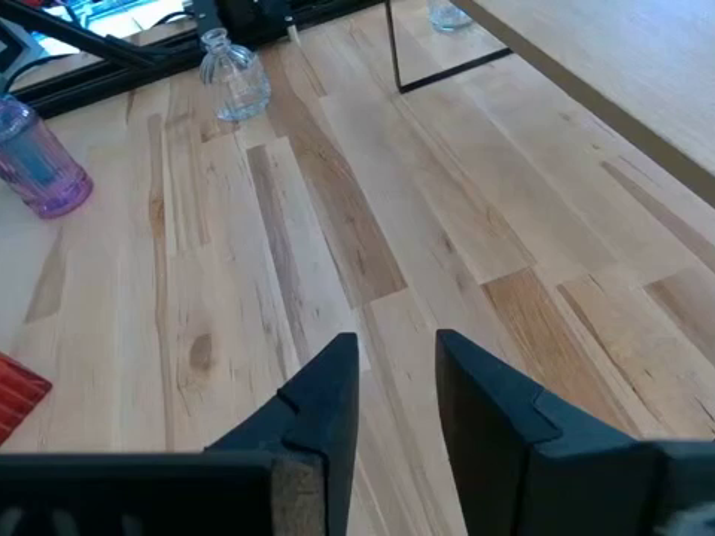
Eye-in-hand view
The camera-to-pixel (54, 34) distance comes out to 55.4 centimeters.
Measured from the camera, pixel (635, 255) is 32.3 centimeters away.
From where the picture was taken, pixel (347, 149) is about 45.6 centimeters away.
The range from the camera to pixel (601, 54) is 22.4 centimeters.
